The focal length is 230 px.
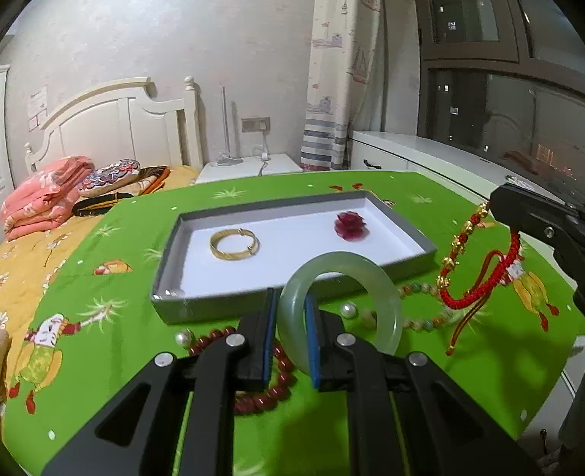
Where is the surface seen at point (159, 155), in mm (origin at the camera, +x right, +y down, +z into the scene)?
(-827, -517, 1235)

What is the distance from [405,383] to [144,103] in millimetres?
1599

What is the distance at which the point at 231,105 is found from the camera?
122.3 cm

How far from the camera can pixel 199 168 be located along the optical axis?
1.331 metres

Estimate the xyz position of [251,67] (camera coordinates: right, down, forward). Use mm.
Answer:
(-242, -1019, 1127)

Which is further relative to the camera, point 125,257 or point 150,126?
point 150,126

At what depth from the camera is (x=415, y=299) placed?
0.210 meters

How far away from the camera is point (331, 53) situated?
2.988ft

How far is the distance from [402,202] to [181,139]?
1.328 m

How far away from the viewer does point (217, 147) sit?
1341 mm

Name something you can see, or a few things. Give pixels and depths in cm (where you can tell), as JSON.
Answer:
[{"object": "dark red bead bracelet", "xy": [280, 383]}, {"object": "dark red flower ornament", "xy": [351, 225], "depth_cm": 29.6}, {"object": "pastel bead string", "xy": [421, 322]}, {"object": "gold bangle", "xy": [234, 244]}, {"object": "green cartoon tablecloth", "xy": [102, 329], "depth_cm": 16.8}, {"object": "grey tray", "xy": [166, 276], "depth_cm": 21.8}]

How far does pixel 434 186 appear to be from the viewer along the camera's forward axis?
499 mm

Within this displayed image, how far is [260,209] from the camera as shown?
1.102ft

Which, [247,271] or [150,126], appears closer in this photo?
[247,271]

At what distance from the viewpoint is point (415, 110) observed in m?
0.961

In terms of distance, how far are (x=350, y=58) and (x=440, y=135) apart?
22.99 inches

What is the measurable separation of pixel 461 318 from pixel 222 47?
5.204 ft

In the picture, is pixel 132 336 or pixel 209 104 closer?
pixel 132 336
